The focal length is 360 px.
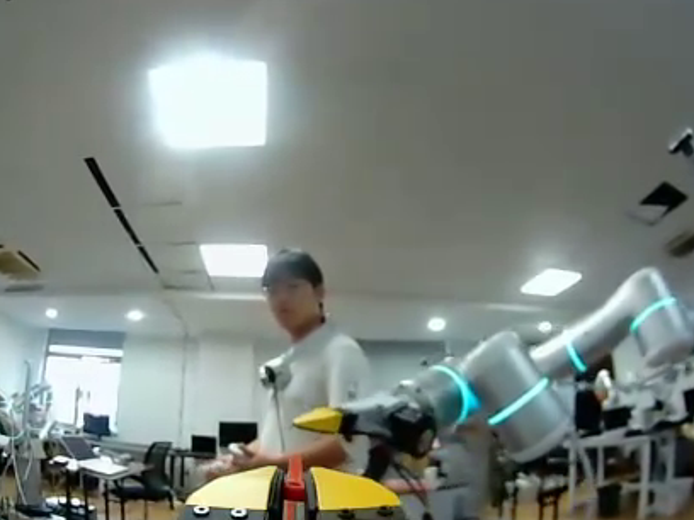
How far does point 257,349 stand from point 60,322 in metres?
3.070

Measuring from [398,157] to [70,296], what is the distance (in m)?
3.797

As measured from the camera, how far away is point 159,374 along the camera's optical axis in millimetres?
4359

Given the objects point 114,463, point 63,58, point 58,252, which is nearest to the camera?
point 63,58

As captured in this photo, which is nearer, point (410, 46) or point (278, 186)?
point (410, 46)

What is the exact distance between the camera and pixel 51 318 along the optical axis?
387.2 cm

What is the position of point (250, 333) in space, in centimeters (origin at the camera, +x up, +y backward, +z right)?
(-102.1, -481.1, -133.1)

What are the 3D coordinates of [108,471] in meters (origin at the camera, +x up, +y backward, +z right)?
(-1.235, -1.523, -1.412)

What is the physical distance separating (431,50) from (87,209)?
2556 mm

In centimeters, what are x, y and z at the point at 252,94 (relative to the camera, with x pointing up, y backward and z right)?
(81.2, -156.5, -42.1)

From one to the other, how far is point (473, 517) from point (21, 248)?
15.032ft

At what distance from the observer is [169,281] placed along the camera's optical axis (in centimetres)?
350.9

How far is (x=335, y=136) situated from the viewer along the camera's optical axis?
203.3cm

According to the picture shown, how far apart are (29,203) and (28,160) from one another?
1.810ft

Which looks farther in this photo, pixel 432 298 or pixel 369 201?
pixel 432 298

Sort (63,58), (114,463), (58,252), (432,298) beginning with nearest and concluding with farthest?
(63,58) < (114,463) < (58,252) < (432,298)

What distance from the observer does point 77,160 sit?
178.0 centimetres

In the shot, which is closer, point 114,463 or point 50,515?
point 50,515

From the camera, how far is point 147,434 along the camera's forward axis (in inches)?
156.89

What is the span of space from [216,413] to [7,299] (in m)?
3.353

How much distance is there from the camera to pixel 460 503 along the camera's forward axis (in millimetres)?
1941

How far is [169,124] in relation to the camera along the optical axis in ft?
5.337

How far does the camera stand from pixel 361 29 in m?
1.415
